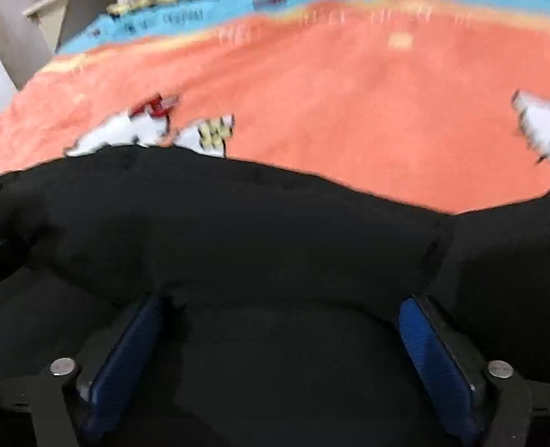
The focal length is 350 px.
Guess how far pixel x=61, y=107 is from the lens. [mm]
484 mm

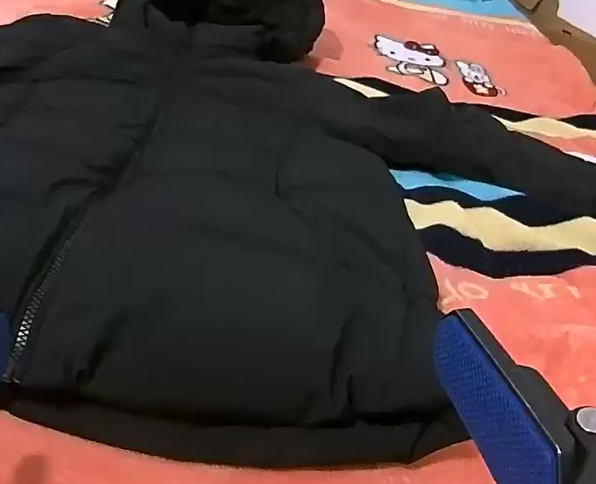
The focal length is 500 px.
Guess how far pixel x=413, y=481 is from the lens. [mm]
245 mm

